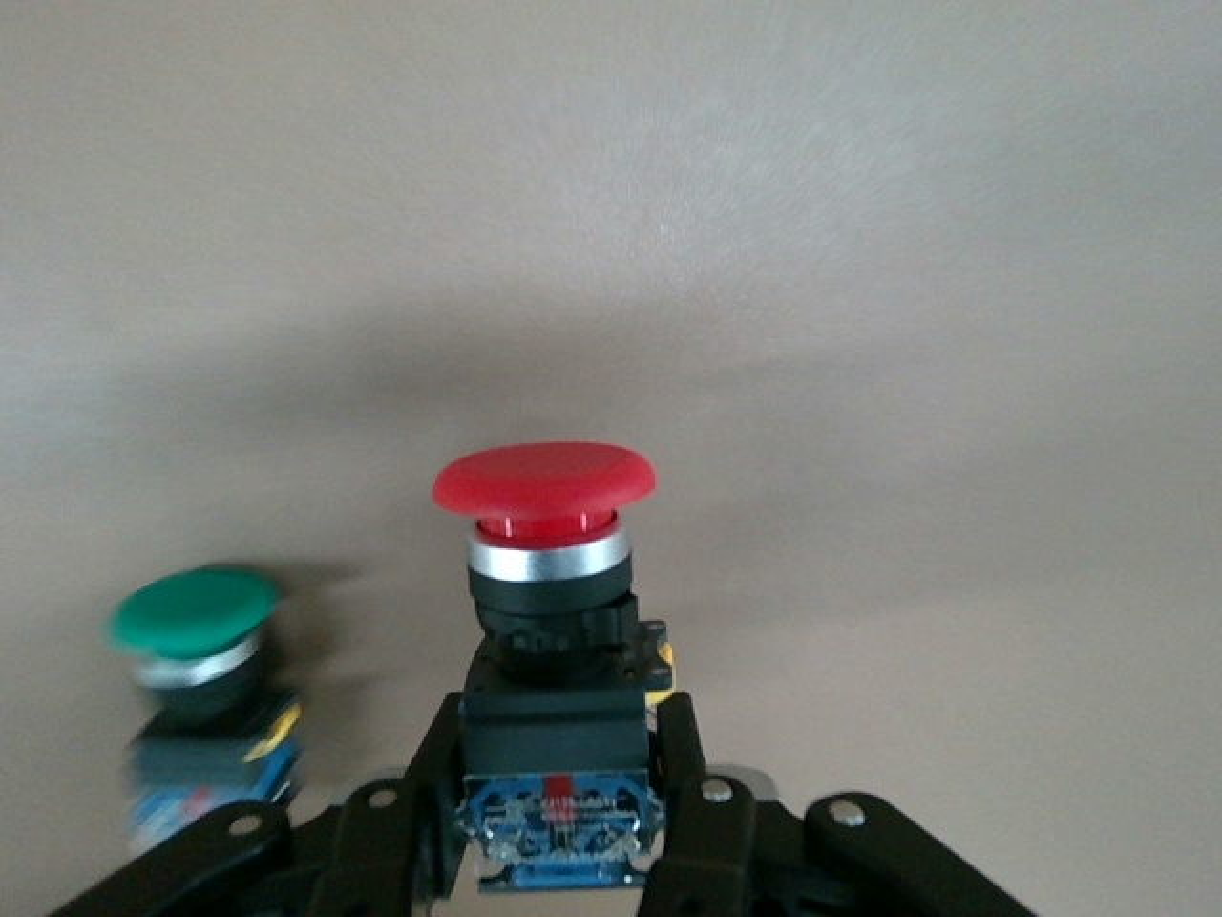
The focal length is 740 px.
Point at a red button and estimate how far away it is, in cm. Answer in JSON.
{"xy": [541, 495], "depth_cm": 13.0}
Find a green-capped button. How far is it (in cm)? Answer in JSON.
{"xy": [197, 612], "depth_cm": 20.1}
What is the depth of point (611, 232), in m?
0.195
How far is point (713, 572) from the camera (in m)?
0.220
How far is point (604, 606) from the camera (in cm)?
13.6
